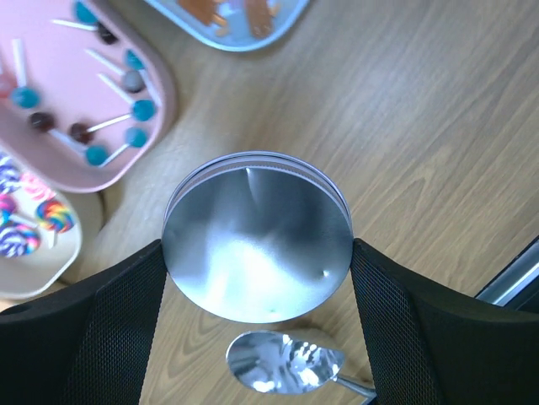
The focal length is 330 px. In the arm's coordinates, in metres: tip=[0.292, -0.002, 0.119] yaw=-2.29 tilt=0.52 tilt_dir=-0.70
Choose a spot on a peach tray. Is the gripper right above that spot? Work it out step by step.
Peach tray: pixel (62, 72)
Going straight down, the gripper lands at: (258, 248)
Gap right in the image ≈ -0.132 m
Gap up in the image ≈ 0.080 m
Image right, in the arm's axes = (cos(yaw), sin(yaw)) = (cos(-2.29), sin(-2.29)) = (-0.659, -0.752)
Image up, in the arm's axes = (-sin(yaw), cos(yaw)) = (0.752, -0.659)
Move = gap right * image right + gap up * image up = -0.132 * (-0.659, -0.752) + 0.080 * (0.752, -0.659) = (0.147, 0.047) m
Goal = tip + move = (0.292, -0.002) + (0.147, 0.047) = (0.439, 0.045) m
Distance to move = sqrt(0.147^2 + 0.047^2) = 0.154 m
Lined up (within 0.02 m)? 0.154 >= 0.02, so no
